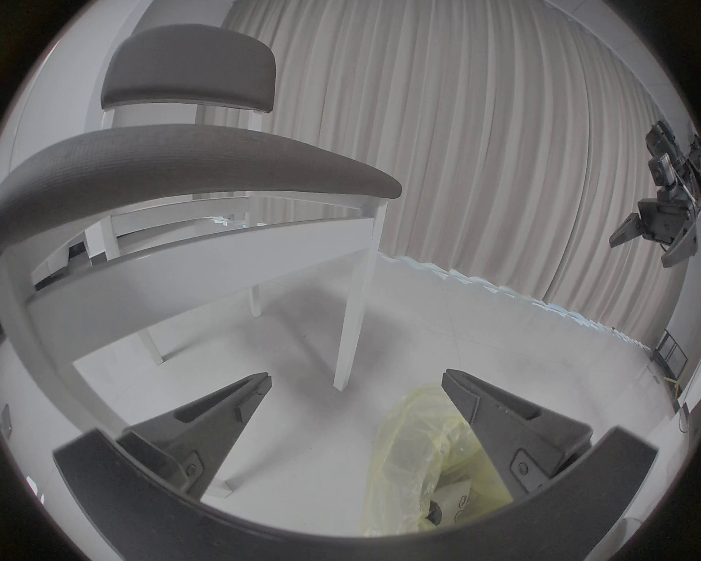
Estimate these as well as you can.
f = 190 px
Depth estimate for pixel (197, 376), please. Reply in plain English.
13.8 in or so.
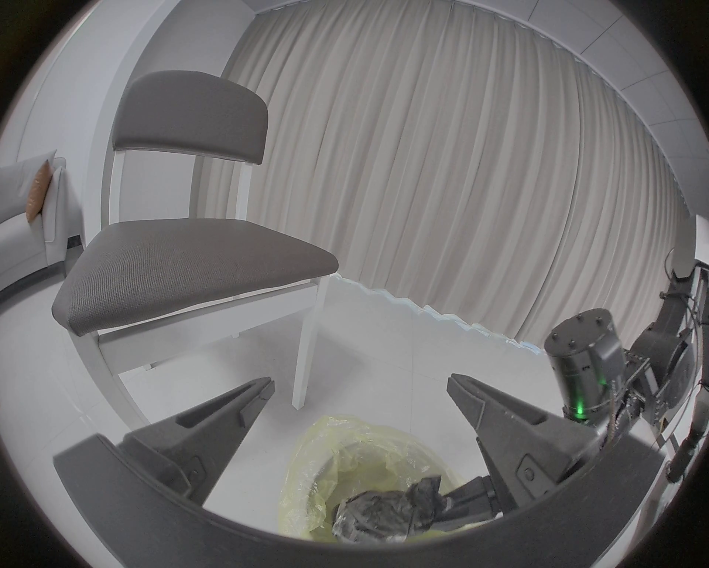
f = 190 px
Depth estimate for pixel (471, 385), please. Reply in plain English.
2.8 in or so.
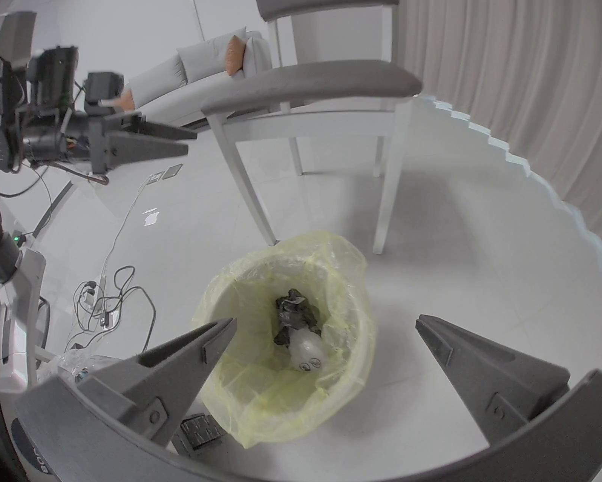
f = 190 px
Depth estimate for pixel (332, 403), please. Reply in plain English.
7.2 in or so.
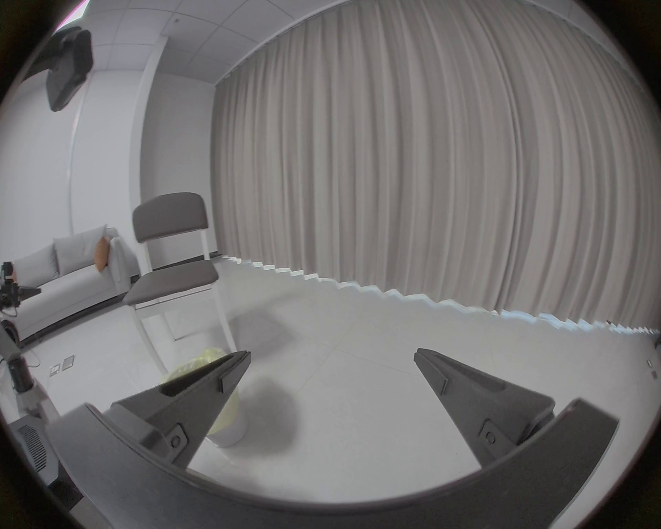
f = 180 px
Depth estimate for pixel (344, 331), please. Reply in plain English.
37.6 in or so.
